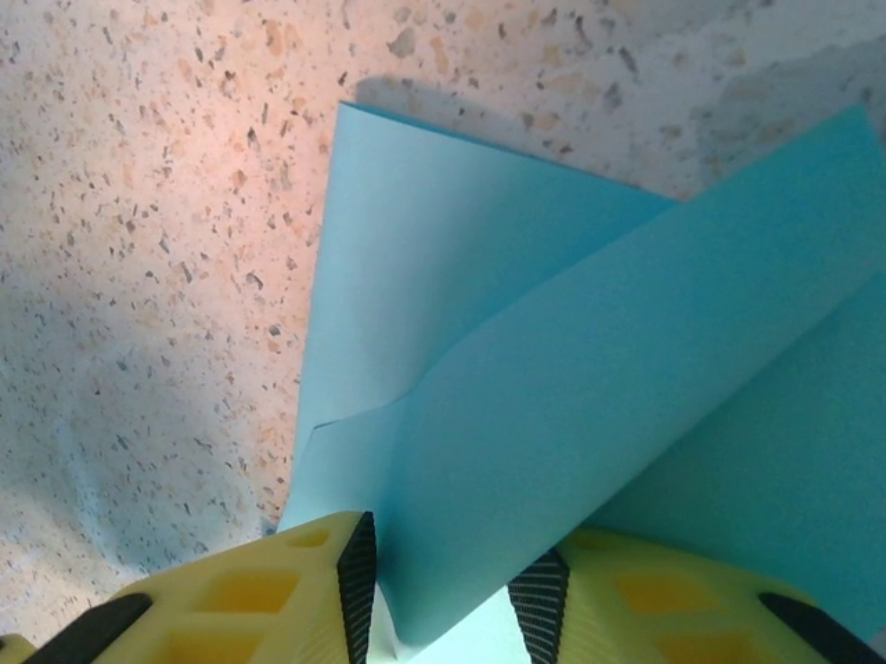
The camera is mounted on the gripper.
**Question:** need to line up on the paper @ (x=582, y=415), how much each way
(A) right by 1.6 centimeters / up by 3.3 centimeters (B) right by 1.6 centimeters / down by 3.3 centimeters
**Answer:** A

